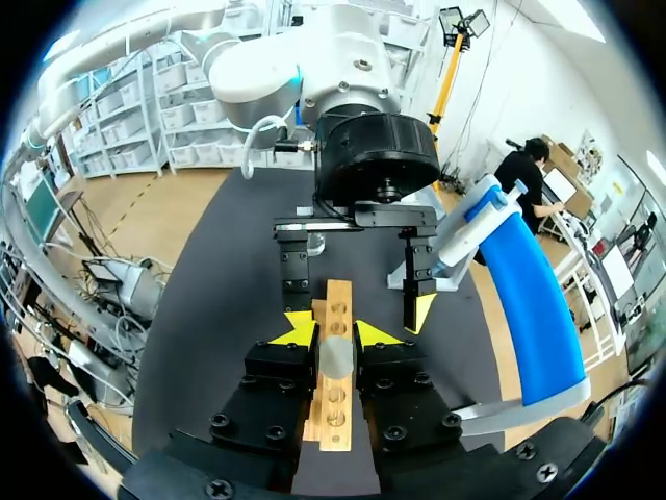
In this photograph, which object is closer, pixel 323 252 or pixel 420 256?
pixel 420 256

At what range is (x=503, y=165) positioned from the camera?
112.3 cm

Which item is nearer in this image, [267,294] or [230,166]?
[267,294]

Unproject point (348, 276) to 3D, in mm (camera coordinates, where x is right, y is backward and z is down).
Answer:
(21, -432, 66)

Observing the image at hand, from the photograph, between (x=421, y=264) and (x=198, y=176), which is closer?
(x=421, y=264)

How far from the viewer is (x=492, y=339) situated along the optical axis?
1.14m

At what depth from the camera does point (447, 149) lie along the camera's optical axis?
2136 millimetres

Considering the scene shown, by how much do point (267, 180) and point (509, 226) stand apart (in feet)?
1.98

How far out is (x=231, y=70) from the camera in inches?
6.14

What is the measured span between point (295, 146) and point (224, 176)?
6.902ft

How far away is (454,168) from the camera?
7.543 feet

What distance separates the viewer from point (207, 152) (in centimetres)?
170.1

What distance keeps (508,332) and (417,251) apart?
167.7 cm

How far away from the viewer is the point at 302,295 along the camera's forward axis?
0.496ft

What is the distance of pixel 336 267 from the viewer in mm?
444

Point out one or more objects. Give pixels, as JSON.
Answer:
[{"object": "grey stopper", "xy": [335, 357]}]

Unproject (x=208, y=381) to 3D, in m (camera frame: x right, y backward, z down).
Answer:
(-0.207, -0.256, 0.223)

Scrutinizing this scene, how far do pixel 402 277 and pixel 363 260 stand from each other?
0.302 ft
